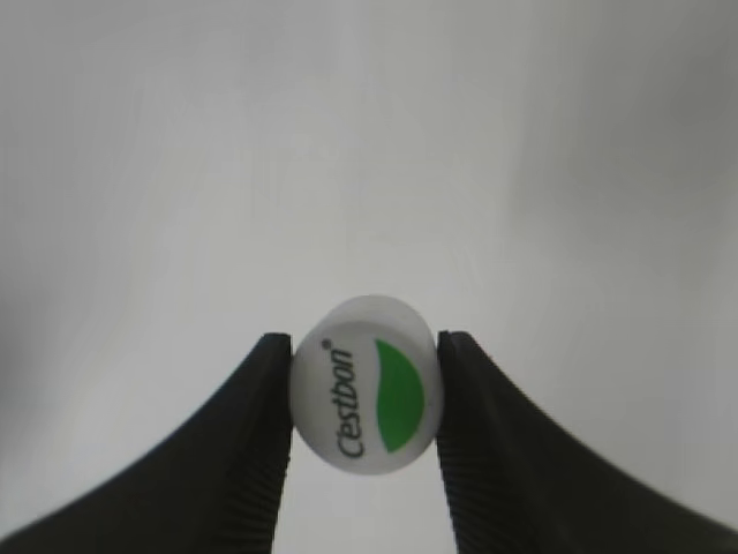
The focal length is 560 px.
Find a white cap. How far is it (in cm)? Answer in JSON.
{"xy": [364, 374], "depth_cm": 10.0}
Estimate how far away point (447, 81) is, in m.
0.174
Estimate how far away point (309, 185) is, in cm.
18.6
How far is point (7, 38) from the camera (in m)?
0.191
